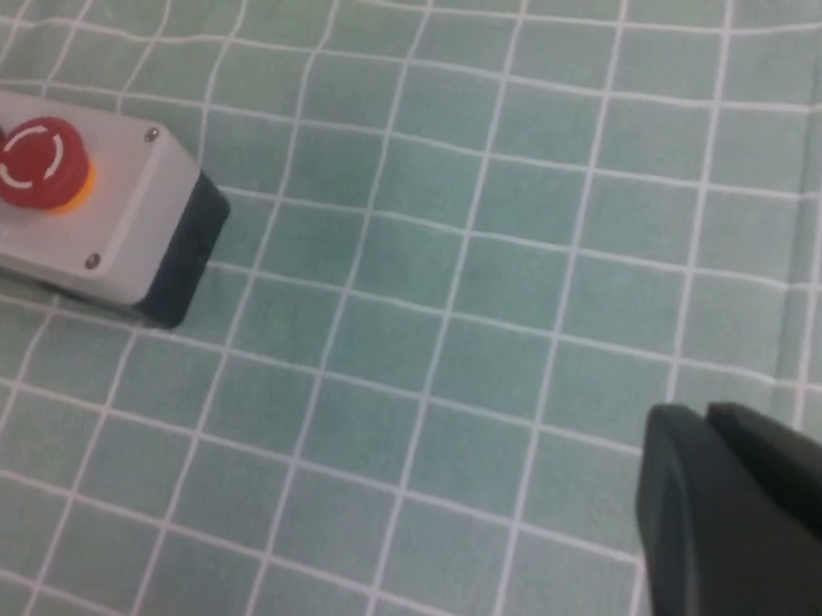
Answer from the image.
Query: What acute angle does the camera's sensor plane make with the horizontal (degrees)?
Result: approx. 23°
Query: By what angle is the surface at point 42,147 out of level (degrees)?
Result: approx. 8°
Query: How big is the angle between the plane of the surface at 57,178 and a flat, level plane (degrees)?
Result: approx. 48°
